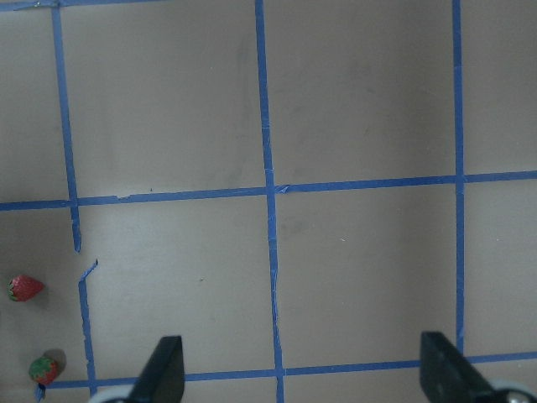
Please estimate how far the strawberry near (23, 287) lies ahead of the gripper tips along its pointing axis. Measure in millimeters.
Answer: 297mm.
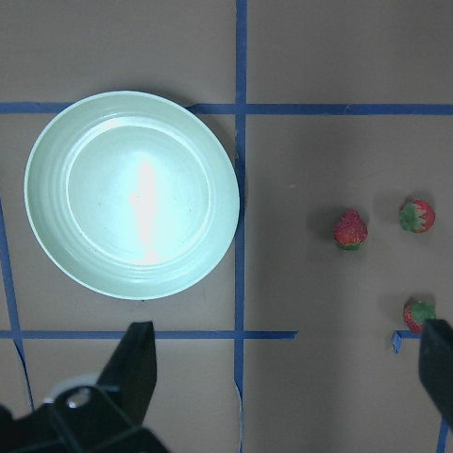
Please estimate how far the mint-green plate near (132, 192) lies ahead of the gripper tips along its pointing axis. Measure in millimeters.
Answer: 272mm.
